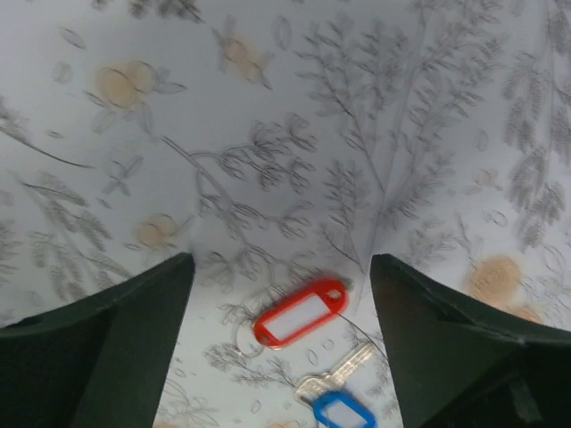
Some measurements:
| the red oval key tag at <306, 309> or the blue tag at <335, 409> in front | the red oval key tag |
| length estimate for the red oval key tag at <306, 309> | 2 inches |
